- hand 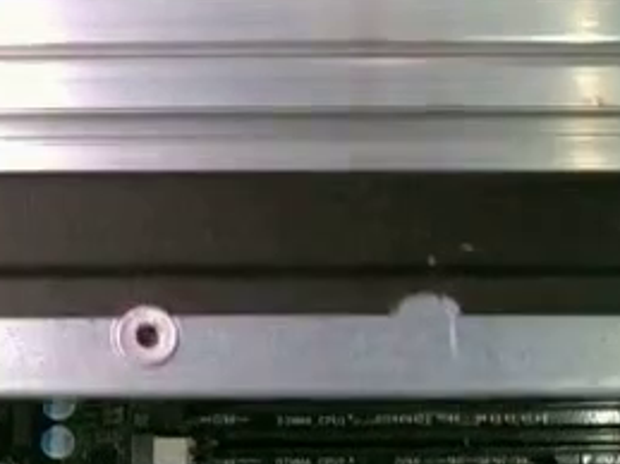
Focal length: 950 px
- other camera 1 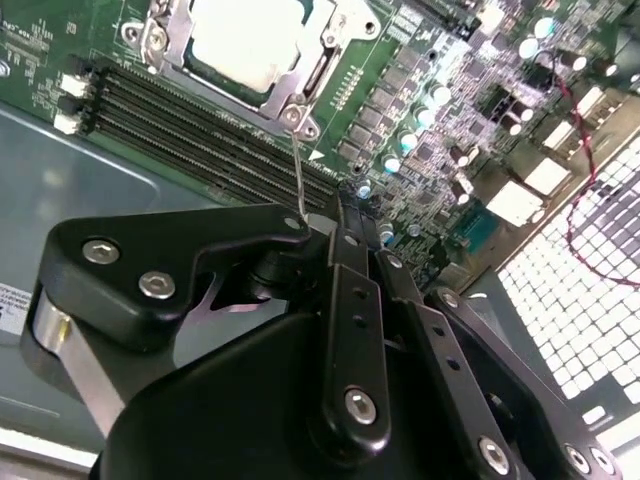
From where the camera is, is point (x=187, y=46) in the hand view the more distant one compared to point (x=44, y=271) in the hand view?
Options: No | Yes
Yes
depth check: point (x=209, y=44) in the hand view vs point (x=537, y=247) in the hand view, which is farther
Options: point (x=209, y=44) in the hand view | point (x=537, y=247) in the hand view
point (x=209, y=44) in the hand view
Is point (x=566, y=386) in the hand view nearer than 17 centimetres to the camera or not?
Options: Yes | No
Yes
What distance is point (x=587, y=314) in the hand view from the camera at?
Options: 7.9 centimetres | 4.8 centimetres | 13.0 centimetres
7.9 centimetres
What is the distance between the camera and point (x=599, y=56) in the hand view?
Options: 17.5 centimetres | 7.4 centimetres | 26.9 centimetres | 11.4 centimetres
26.9 centimetres
